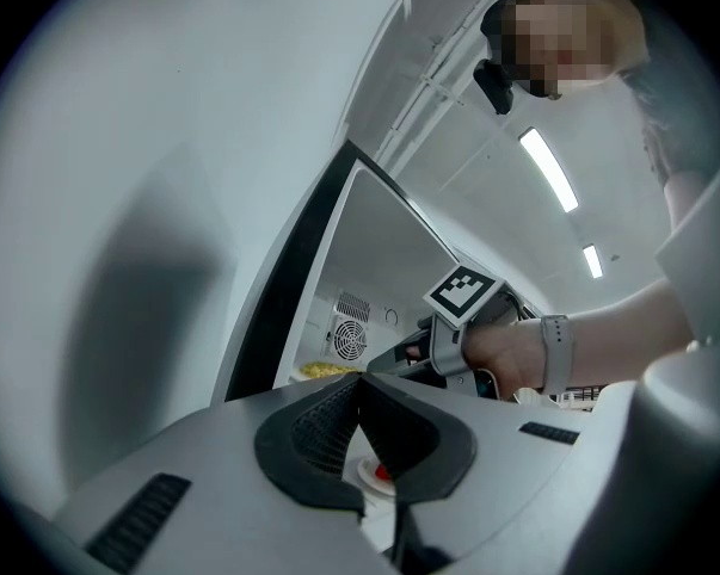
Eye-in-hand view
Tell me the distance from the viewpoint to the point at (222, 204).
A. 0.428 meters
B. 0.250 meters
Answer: B. 0.250 meters
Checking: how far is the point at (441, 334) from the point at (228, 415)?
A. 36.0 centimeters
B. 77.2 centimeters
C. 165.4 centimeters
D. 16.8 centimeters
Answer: D. 16.8 centimeters
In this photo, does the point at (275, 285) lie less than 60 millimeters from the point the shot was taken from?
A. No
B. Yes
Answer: A. No
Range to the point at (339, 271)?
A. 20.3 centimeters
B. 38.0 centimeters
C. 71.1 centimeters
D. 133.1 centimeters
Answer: B. 38.0 centimeters
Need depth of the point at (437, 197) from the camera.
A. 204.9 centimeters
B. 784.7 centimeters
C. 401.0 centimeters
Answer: A. 204.9 centimeters
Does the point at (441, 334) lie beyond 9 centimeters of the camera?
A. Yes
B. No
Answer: A. Yes
